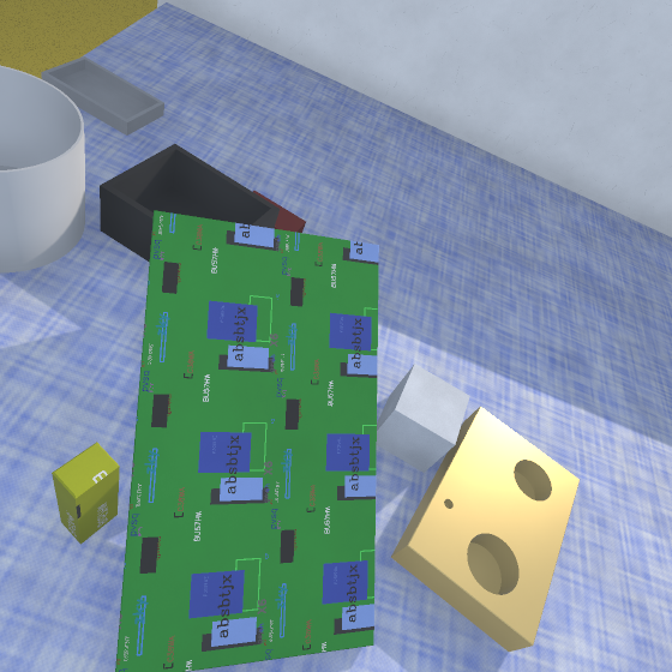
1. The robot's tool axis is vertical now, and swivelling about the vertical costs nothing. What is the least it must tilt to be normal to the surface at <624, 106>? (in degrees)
90
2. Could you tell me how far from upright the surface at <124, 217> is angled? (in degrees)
0
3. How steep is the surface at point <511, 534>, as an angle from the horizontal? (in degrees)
0
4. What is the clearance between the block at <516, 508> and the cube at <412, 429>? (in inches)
0.3
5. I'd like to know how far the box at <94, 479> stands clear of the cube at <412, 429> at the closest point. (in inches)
6.7
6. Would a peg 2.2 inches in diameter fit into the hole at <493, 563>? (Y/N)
N
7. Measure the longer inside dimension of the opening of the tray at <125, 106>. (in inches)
3.4
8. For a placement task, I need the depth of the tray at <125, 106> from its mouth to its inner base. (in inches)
0.4
